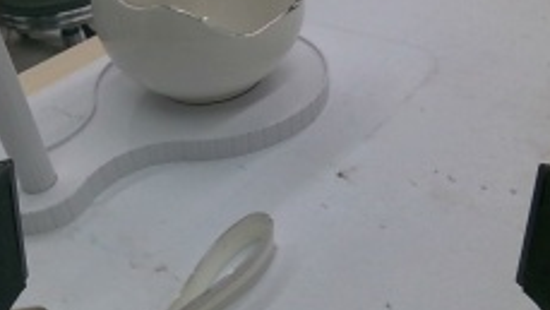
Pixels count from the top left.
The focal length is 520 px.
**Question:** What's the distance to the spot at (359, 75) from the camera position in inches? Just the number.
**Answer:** 15.3

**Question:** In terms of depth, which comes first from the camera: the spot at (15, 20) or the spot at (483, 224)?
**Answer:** spot at (483, 224)

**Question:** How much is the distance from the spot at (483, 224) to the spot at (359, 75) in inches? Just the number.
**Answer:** 6.2

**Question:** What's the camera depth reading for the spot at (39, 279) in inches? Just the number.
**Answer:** 9.6

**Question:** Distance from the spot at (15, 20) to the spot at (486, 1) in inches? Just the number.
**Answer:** 38.9

